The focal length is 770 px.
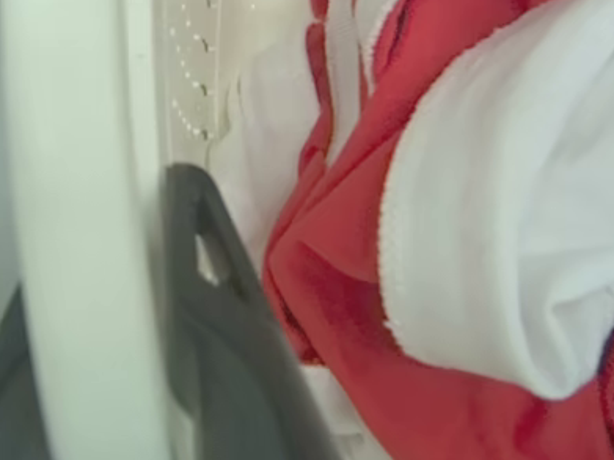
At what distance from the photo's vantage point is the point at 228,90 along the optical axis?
0.616 ft

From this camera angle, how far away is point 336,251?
15.1 centimetres

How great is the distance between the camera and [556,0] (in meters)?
0.144

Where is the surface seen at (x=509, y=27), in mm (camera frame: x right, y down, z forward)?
(36, -37, 145)

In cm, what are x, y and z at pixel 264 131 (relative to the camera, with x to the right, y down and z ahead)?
(-1.0, -2.3, 18.1)

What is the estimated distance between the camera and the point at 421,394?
16.5 centimetres

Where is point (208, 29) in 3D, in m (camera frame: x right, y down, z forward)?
(-0.024, -0.050, 0.187)

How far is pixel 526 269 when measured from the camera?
0.139 m

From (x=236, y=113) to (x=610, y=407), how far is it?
100 millimetres

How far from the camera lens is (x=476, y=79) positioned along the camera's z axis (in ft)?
0.455

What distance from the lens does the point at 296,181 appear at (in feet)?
0.577

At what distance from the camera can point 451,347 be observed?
14.3 cm

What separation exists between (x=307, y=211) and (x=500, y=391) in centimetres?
5.1

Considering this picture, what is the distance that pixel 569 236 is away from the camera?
14.1cm
